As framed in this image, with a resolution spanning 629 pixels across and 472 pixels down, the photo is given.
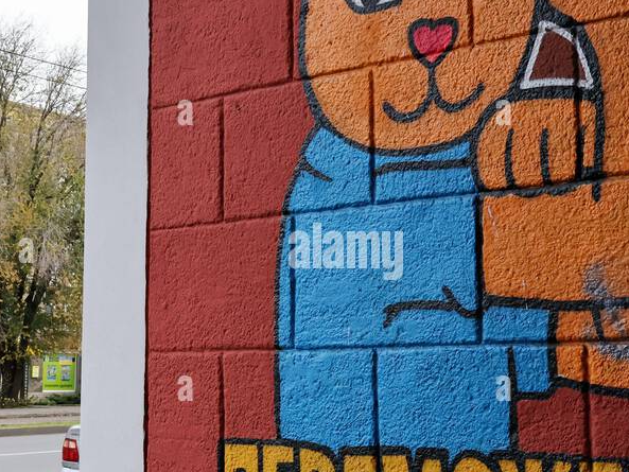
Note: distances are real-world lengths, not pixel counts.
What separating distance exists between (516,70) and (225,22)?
1274 mm

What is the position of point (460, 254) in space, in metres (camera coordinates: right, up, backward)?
(0.47, -0.06, -3.12)

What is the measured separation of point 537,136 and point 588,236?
0.36 m

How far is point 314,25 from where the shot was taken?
358 cm

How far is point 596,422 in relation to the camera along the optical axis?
277 centimetres

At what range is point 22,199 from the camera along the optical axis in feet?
114

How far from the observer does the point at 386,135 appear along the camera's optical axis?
3.34 meters

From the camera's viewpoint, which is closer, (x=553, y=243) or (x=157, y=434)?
(x=553, y=243)

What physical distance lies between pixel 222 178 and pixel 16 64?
108 ft

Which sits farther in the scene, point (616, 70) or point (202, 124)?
point (202, 124)

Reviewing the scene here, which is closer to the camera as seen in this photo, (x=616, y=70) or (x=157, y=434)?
(x=616, y=70)

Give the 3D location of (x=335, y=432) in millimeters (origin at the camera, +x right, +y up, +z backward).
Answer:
(73, -671, -3310)

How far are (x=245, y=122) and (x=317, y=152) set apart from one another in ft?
1.23

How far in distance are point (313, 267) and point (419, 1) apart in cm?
97

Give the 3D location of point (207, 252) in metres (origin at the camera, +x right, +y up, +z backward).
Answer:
(-0.41, -0.07, -3.75)

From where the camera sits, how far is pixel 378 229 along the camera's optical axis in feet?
10.9

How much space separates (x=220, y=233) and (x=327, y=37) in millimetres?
825

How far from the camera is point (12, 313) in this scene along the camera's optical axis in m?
35.2

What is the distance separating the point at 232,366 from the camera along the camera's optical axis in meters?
3.62

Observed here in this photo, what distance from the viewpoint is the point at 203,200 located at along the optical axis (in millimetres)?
3797

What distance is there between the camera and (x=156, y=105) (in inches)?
159
